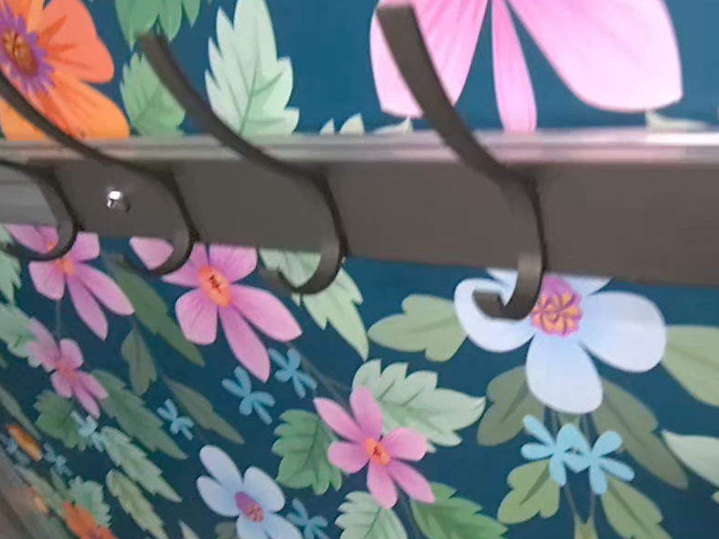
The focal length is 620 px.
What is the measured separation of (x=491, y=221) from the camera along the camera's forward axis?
6.93 inches

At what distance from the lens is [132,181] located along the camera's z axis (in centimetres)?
28.3

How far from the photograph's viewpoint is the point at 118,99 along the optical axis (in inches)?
13.10

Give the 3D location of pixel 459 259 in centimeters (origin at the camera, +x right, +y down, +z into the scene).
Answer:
(3.0, -0.3, 18.8)

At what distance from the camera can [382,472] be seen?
34.2cm

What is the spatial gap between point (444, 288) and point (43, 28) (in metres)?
0.208

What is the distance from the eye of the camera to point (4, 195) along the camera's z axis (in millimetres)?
369

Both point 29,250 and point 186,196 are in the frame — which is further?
point 29,250

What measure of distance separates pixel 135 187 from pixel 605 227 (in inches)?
7.61

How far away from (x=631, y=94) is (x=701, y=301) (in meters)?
0.068

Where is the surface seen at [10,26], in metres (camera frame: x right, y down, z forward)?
(-0.142, -0.098, 0.359)

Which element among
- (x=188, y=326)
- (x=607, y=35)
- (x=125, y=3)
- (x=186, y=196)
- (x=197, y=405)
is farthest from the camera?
(x=197, y=405)

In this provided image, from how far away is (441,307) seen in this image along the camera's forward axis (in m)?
0.264

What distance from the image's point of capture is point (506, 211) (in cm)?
17.1

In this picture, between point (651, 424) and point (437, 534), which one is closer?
point (651, 424)

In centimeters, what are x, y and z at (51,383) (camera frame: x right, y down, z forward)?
(-20.6, 8.1, 54.6)

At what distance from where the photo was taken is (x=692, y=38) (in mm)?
151

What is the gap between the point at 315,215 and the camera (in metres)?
0.215

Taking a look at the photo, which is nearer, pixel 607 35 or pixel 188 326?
pixel 607 35

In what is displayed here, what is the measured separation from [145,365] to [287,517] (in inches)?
4.84

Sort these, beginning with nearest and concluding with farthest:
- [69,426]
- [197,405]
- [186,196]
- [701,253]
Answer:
1. [701,253]
2. [186,196]
3. [197,405]
4. [69,426]

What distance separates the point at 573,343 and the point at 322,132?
0.121 meters

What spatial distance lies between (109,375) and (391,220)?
337 millimetres
